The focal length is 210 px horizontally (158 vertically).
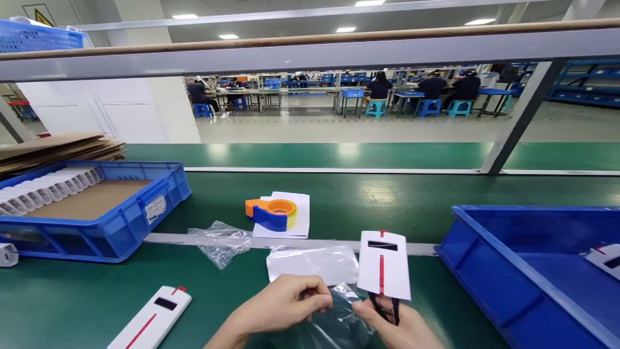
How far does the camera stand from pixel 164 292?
42.3 cm

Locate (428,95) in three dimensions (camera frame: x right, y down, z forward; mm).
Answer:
(2528, -2295, 4771)

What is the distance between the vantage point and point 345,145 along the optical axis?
5472 millimetres

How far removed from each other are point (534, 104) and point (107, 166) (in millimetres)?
1498

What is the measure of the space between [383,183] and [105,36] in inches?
90.85

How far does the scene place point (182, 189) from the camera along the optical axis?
697mm

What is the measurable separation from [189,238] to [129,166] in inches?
16.87

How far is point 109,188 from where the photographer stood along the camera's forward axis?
2.165 feet

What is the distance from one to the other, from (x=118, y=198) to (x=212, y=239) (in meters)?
0.379

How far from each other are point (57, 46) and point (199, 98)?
5.082 meters

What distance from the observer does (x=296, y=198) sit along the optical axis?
0.724m

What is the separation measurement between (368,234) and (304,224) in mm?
242

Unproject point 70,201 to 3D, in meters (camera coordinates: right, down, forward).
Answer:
(-0.725, 0.113, 0.572)

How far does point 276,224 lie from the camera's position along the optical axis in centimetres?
60.3

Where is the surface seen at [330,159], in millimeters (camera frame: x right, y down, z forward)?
(463, -506, 5327)

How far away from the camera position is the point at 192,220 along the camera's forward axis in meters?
0.792

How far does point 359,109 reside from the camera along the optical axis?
493.1 cm

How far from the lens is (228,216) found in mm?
870
